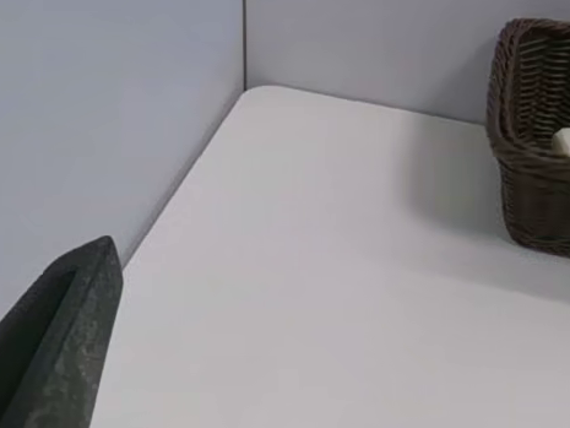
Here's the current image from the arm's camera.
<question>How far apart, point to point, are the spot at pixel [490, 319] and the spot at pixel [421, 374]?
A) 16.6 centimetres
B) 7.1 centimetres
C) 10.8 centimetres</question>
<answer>B) 7.1 centimetres</answer>
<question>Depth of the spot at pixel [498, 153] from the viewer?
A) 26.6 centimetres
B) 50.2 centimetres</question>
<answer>B) 50.2 centimetres</answer>
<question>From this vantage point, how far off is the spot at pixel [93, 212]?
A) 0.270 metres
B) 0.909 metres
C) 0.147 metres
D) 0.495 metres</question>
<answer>D) 0.495 metres</answer>
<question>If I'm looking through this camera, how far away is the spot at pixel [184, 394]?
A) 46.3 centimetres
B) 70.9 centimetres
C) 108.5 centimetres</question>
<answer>A) 46.3 centimetres</answer>
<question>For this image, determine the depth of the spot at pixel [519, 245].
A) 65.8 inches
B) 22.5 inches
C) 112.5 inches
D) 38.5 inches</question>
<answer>B) 22.5 inches</answer>
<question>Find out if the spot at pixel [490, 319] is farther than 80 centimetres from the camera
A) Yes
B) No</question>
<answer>B) No</answer>
